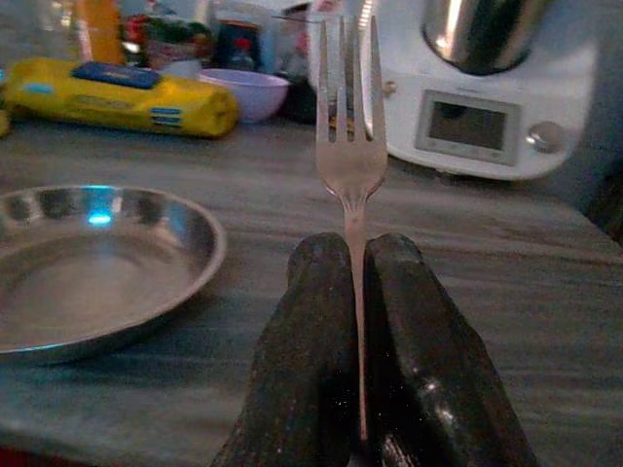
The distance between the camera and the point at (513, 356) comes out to twenty-three centimetres.
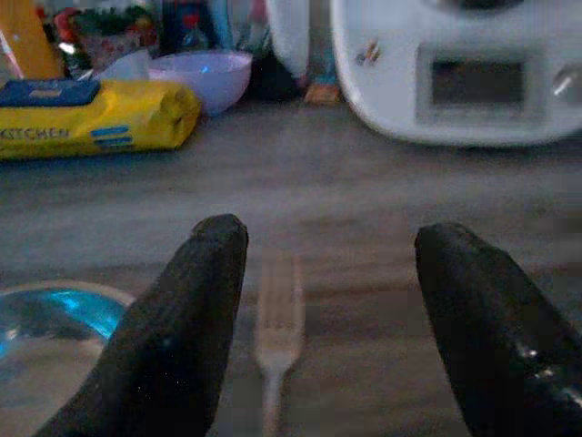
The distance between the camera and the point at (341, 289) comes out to twenty-two centimetres.
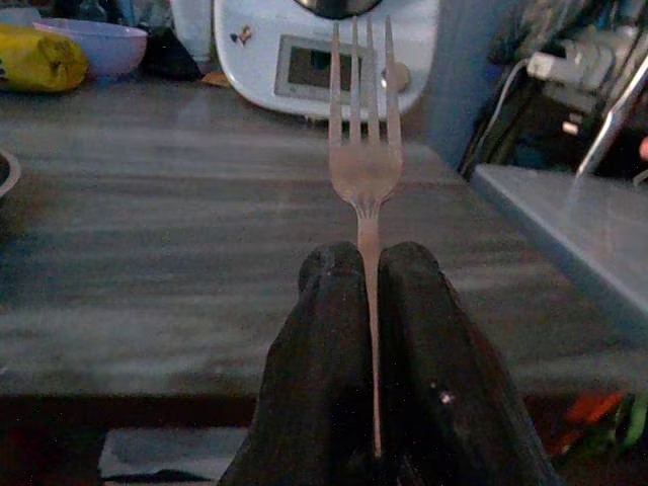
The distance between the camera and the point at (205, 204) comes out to thirty centimetres.
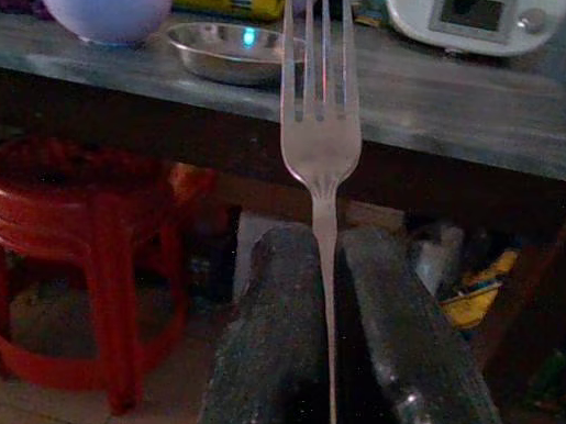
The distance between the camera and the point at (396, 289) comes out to seven centimetres.
